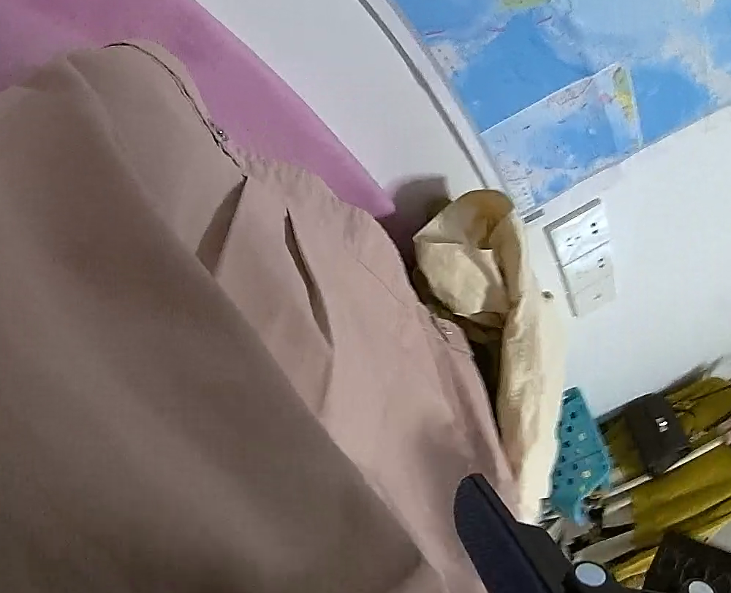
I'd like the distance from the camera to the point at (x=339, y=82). The depth of the point at (x=339, y=82) is 33.7 centimetres.
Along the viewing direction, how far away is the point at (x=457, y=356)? The depth of the point at (x=457, y=356) is 38.5 centimetres.
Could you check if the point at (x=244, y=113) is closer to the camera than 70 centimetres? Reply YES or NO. YES
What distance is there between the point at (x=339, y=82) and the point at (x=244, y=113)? From the point at (x=339, y=82) to the point at (x=244, y=113) it is 8.1 centimetres.
